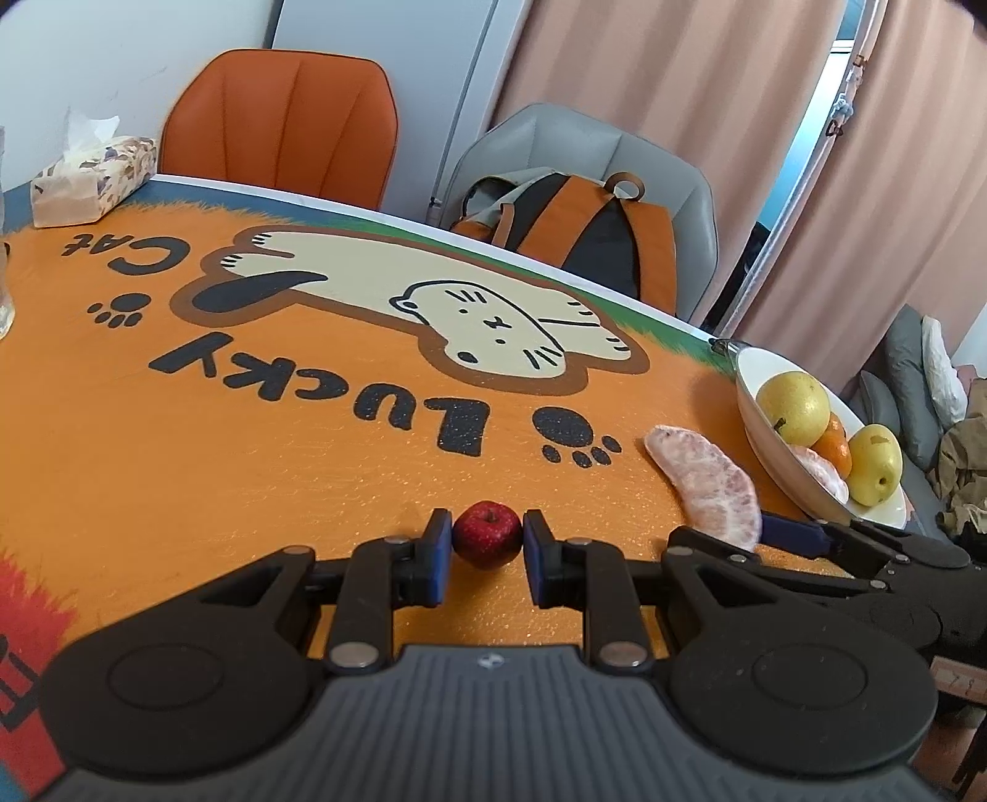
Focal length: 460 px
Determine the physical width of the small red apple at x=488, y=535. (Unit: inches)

0.9

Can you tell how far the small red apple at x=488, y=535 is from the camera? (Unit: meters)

0.140

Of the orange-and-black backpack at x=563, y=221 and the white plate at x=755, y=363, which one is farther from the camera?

orange-and-black backpack

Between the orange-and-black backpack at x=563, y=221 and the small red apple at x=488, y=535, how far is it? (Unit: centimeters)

59.9

